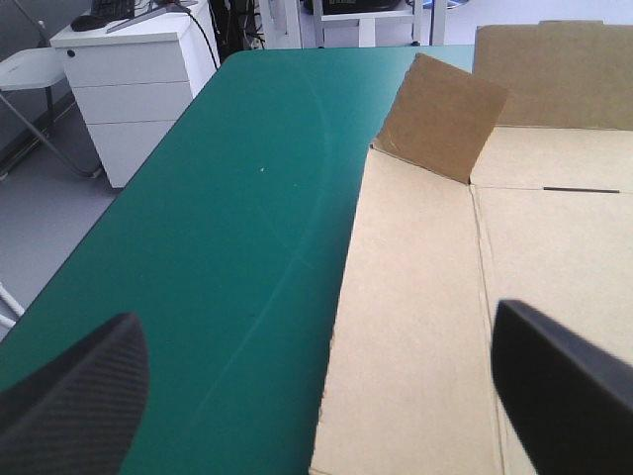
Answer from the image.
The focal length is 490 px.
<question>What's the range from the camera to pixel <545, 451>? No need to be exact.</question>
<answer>10 cm</answer>
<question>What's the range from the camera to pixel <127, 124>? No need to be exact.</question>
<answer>171 cm</answer>
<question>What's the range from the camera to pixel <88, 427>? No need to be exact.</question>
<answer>9 cm</answer>
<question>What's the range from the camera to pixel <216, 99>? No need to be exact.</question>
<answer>63 cm</answer>
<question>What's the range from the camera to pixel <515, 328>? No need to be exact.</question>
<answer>11 cm</answer>
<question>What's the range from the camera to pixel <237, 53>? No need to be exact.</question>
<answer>75 cm</answer>
